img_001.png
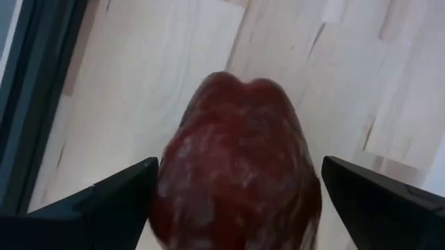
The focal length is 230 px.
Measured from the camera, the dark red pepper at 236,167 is 7 cm away.
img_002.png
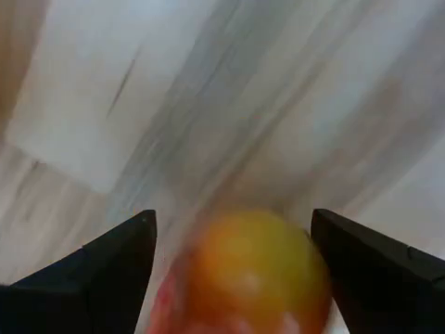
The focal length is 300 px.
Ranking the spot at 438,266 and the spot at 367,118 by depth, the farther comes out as the spot at 367,118.
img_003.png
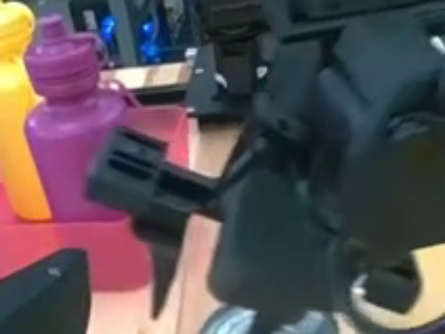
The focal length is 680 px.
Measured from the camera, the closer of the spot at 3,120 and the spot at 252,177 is the spot at 252,177.
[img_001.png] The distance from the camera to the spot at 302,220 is 8 cm.
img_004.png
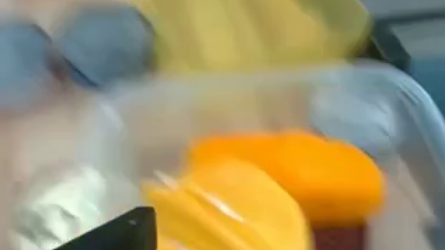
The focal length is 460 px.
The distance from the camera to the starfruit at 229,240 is 20 cm.
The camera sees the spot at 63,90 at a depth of 43 cm.
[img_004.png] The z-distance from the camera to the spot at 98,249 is 8 cm.
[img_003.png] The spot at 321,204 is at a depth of 29 cm.
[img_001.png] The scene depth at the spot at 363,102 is 13 cm.
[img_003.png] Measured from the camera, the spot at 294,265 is 28 cm away.
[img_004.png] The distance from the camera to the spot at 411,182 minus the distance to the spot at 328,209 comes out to 14 cm.
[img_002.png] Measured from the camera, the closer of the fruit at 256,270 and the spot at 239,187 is the fruit at 256,270.
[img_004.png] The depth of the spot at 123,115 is 24 cm.
